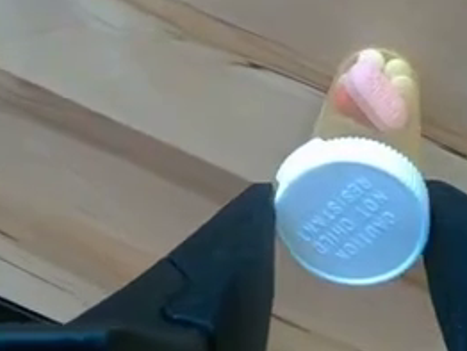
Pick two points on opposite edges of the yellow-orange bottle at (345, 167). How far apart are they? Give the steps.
Real span ≈ 2.3 cm
Edge pixels: (279, 173), (418, 162)
Span in the image = √((418 − 279)² + (173 − 162)²) = 139 px
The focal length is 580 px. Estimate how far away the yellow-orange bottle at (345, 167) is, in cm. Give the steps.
Depth = focal length × real span ÷ span in the image = 580 × 2.3 ÷ 139 = 9.6 cm
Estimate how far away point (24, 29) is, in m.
0.166
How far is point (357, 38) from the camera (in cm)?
14.8
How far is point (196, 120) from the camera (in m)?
0.168
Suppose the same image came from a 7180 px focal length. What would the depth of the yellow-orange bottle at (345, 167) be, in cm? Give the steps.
Depth = focal length × real span ÷ span in the image = 7180 × 2.3 ÷ 139 = 118.8 cm
